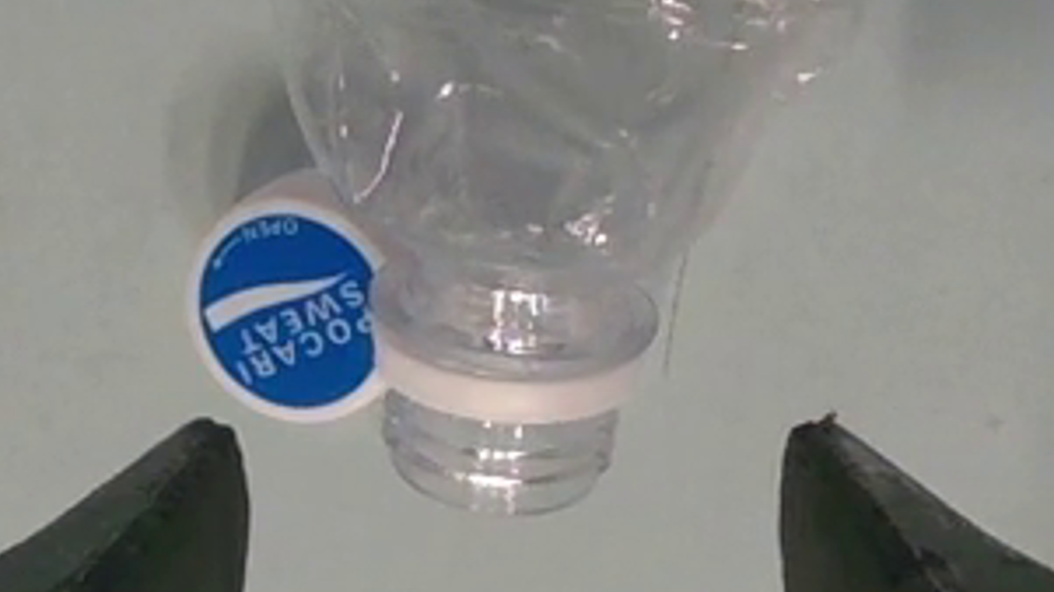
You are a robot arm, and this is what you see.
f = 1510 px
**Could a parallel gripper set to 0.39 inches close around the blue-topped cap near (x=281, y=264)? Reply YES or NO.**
NO

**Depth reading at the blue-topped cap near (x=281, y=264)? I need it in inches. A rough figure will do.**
7

